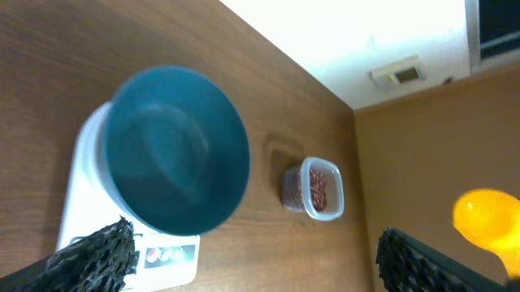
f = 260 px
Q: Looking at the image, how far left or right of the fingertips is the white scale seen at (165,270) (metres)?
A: 0.110 meters to the left
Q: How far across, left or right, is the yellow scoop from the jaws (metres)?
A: 0.260 meters to the right
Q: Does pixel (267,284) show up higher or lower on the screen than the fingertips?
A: lower
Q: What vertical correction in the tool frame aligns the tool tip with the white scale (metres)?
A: 0.192 meters down
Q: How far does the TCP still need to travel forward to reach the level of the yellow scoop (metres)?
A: 0.167 meters
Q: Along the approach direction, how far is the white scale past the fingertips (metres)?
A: 0.140 meters
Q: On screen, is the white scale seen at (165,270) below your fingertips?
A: yes
